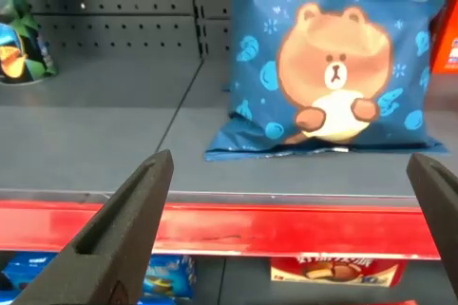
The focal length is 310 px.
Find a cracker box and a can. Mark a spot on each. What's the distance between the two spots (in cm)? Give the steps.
Cracker box: pixel (363, 271), depth ≈ 55.6 cm
Can: pixel (2, 25), depth ≈ 31.7 cm
Offset in the image plane ≈ 55.3 cm
Depth offset = 55.6 - 31.7 = 23.9 cm
Straight-line distance = √(offset in the image plane² + depth offset²) = √(55.3² + 23.9²) = 60.2 cm
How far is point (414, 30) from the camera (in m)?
0.213
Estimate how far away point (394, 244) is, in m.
0.217
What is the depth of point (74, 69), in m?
0.380
